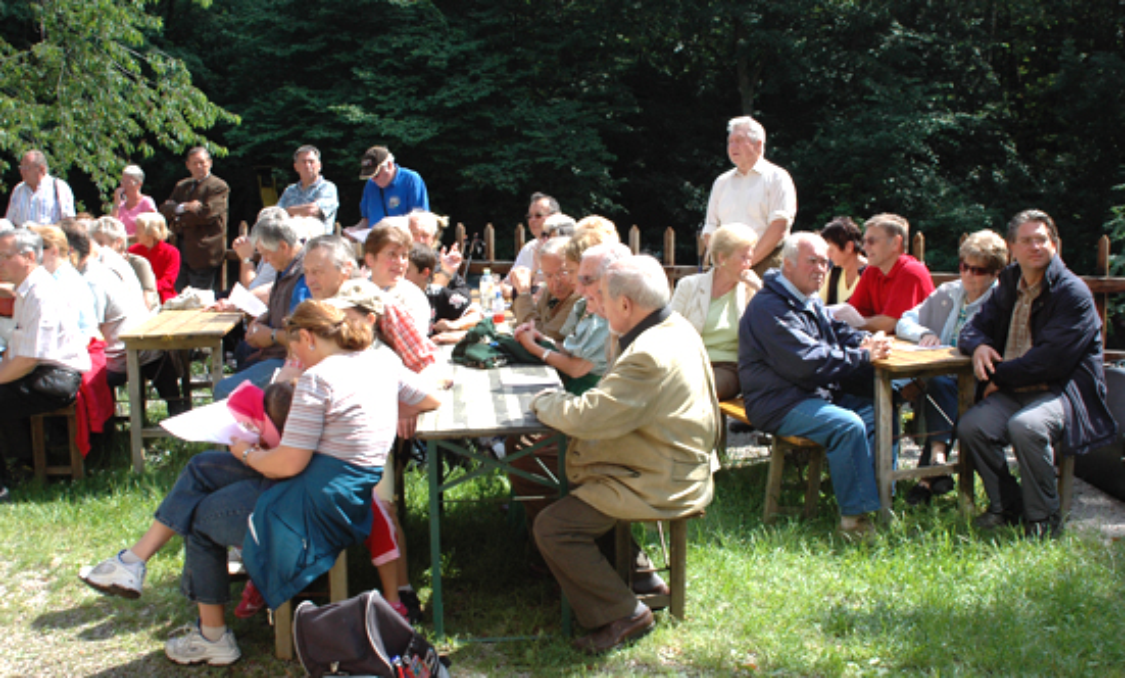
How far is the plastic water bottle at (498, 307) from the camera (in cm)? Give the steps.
Opposite edges: (497, 291), (499, 324)
True span ~ 20.7 cm
Span in the image = sqrt((499 - 497)**2 + (324 - 291)**2) = 33 px
Focal length ~ 960 px
Depth = focal length * true span / span in the image = 960 * 20.7 / 33 = 602.2 cm
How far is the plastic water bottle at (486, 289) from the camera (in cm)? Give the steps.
Opposite edges: (486, 267), (487, 310)
True span ~ 27.0 cm
Span in the image = sqrt((487 - 486)**2 + (310 - 267)**2) = 43 px
Depth = focal length * true span / span in the image = 960 * 27.0 / 43 = 602.8 cm
